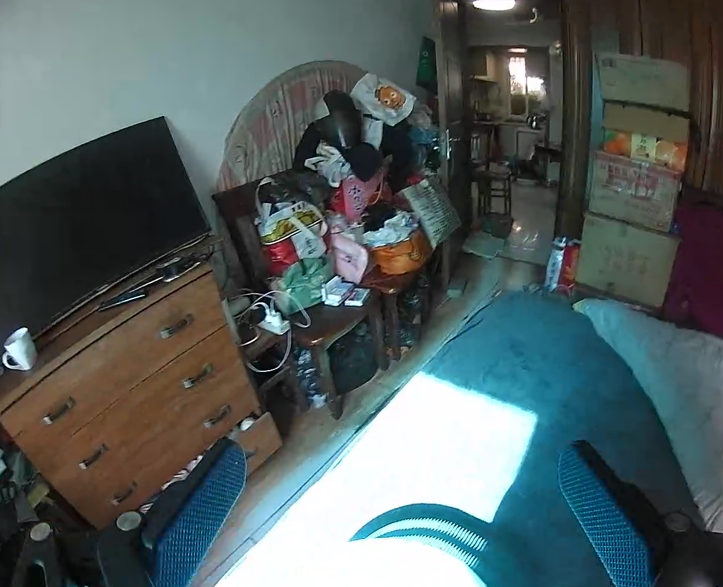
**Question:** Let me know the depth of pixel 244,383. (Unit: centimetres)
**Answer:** The camera is 117.4 cm from pixel 244,383.

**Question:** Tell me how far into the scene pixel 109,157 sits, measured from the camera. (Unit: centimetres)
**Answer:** About 93.8 cm.

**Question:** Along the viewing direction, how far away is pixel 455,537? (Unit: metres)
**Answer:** Roughly 0.573 m.

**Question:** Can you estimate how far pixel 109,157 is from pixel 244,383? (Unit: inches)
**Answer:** About 35.1 in.

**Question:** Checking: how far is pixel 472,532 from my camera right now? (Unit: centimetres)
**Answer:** About 57.6 cm from the camera.

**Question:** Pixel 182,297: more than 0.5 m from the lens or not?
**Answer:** Yes

